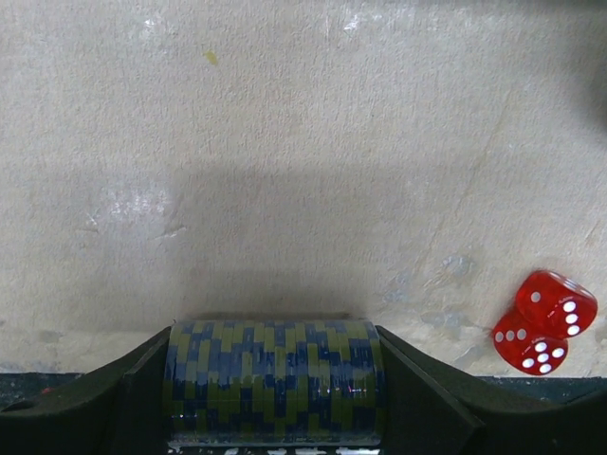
* **sensor-to-spot at <377, 351> distance:** 123mm
* **the spot at <99, 96>/the spot at <161, 240> closer to camera:** the spot at <99, 96>
* **sensor-to-spot at <119, 251> distance:** 141mm
* **viewer distance to the spot at <328, 286>:** 152mm
* **viewer distance to the spot at <606, 141>:** 138mm
